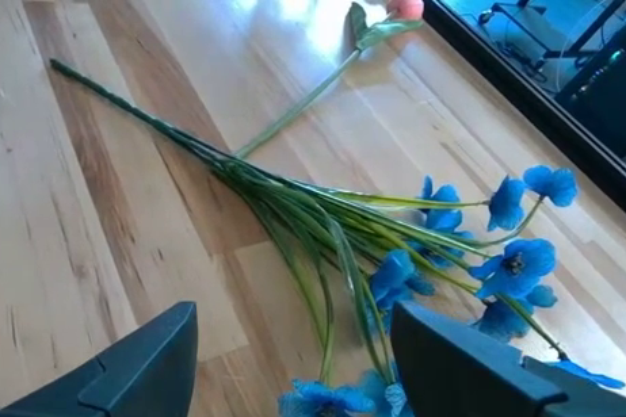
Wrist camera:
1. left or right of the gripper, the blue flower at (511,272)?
It's right for the blue flower at (511,272).
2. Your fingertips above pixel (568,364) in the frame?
Yes.
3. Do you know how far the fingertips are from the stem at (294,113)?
Roughly 23.4 centimeters.
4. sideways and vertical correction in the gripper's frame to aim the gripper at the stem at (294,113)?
Move 1.3 centimeters to the right and 3.4 centimeters up.
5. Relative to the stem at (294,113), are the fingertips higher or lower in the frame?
In the frame, the fingertips appear lower than the stem at (294,113).
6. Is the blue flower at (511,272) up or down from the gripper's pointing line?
You'd move down.
